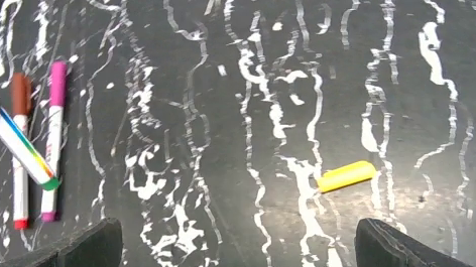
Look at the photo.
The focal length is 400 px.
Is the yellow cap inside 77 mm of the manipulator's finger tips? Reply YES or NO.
NO.
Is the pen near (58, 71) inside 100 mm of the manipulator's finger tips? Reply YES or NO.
NO.
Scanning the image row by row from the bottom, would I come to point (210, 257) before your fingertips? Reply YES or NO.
YES.
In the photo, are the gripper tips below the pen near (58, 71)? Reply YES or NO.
YES.
